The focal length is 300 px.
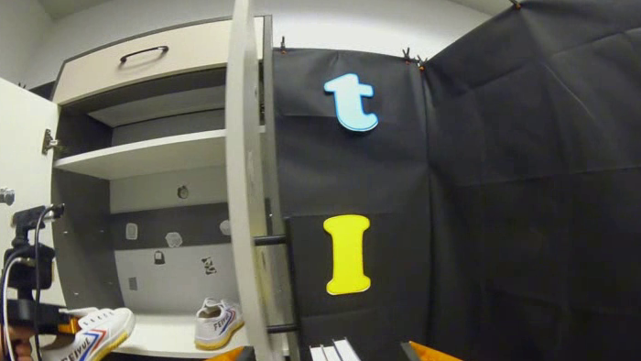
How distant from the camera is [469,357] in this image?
0.794 meters

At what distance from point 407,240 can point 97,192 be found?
109.6 cm

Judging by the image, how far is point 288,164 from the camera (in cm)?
106.4

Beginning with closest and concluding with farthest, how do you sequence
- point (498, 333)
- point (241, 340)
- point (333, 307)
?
point (241, 340) < point (498, 333) < point (333, 307)

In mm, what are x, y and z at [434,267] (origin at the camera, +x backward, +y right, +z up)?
(-1100, 473, -394)

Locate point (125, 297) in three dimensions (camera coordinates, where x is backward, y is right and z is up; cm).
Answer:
(-66.7, -58.3, -36.7)

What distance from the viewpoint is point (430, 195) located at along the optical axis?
1.160 m

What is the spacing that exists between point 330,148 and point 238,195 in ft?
2.923

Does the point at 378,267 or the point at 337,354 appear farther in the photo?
the point at 378,267

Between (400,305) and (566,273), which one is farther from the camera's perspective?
(400,305)

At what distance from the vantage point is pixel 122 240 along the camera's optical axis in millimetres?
700

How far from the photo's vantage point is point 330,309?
1.001 m

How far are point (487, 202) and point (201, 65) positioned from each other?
3.014 feet

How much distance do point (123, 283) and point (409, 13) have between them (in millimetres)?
2031

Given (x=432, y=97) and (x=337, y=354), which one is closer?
(x=337, y=354)

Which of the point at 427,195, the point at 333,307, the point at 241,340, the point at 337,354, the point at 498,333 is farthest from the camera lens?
the point at 427,195

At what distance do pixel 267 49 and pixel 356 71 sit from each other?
749mm

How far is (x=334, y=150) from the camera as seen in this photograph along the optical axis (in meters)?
1.109

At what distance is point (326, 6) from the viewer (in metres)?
1.353

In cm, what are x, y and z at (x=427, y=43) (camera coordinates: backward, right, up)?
(-140.1, 57.5, 88.0)

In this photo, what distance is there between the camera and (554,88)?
57.8 centimetres

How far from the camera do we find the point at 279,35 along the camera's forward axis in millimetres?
1221

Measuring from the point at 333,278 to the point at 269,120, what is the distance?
0.753 m
